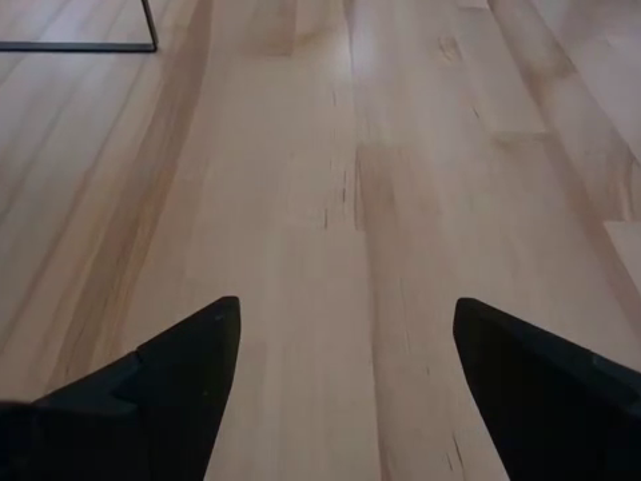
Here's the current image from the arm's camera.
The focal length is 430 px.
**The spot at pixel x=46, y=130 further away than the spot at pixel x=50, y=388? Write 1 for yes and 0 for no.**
1

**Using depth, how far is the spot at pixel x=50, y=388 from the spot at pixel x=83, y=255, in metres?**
0.069 m

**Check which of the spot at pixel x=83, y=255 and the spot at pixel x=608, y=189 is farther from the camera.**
the spot at pixel x=608, y=189

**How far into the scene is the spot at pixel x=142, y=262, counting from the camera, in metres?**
0.218 m

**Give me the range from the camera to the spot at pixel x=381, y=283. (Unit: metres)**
0.218 m

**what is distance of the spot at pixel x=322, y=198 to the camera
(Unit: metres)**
0.252 m

